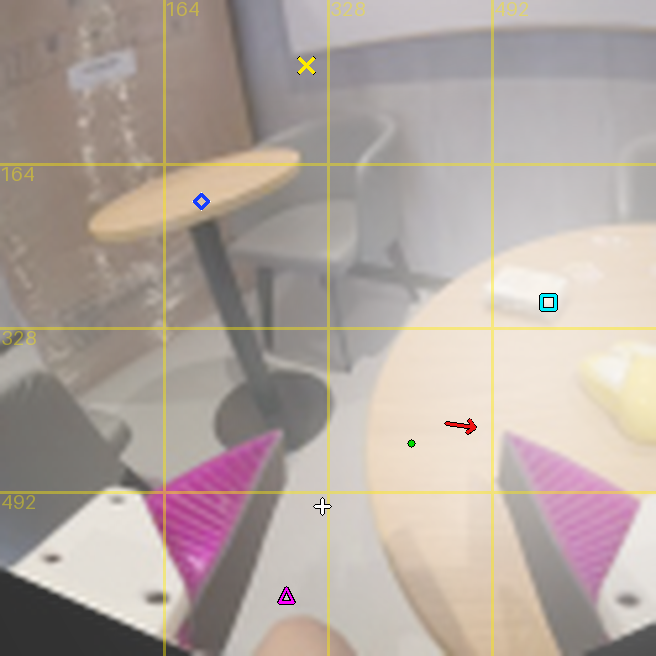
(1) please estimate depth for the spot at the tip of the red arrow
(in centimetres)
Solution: Depth: 28.7 centimetres.
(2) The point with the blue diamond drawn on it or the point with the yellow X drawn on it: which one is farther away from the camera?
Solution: The point with the yellow X drawn on it is deeper.
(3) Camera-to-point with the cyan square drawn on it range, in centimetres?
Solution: About 35.2 centimetres.
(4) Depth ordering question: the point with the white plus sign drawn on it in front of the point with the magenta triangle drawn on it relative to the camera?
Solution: no
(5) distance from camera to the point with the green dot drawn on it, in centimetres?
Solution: It's roughly 29.0 centimetres from the lens.
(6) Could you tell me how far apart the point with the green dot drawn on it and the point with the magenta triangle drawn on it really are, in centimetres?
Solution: Just about 92.8 centimetres.
